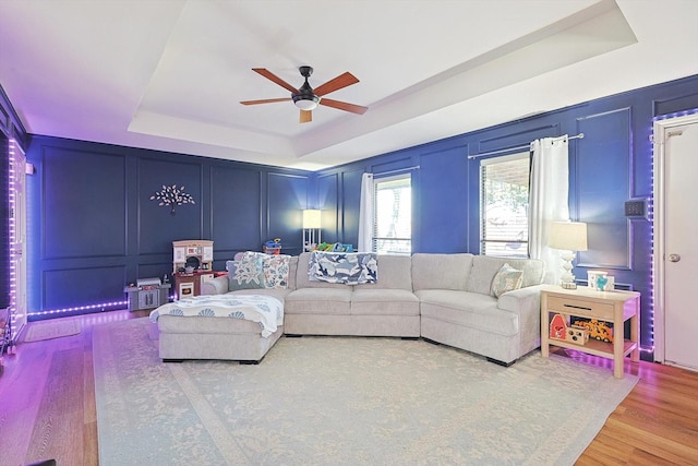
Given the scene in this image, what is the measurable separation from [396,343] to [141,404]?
2.30 meters

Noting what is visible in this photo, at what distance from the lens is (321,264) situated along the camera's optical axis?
441cm

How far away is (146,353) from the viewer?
11.1ft

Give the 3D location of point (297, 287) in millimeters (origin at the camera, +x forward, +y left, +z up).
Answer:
(4375, 649, -683)

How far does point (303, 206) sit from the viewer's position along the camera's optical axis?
7480 mm

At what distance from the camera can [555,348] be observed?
351 centimetres

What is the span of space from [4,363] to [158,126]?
3.16 m

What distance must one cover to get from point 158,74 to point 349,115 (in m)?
2.34

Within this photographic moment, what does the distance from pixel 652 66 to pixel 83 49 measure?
14.0 ft

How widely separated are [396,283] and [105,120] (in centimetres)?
394

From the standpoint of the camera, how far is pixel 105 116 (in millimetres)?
3910

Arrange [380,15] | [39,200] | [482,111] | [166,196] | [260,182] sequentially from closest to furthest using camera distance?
[380,15], [482,111], [39,200], [166,196], [260,182]

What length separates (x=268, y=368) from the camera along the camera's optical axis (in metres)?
3.00

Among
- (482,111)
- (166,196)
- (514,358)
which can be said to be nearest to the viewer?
(514,358)

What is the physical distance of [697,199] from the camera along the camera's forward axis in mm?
2953

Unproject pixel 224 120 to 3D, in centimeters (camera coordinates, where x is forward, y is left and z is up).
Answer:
(507, 181, 163)

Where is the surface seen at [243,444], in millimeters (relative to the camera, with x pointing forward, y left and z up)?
(1938, 584, -1174)

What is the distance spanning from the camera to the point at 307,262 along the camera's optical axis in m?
4.49

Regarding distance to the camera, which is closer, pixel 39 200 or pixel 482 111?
pixel 482 111

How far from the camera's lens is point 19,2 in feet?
6.47

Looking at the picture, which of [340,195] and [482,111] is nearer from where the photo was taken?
[482,111]

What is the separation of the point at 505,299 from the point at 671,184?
69.3 inches

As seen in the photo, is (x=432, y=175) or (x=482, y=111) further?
(x=432, y=175)
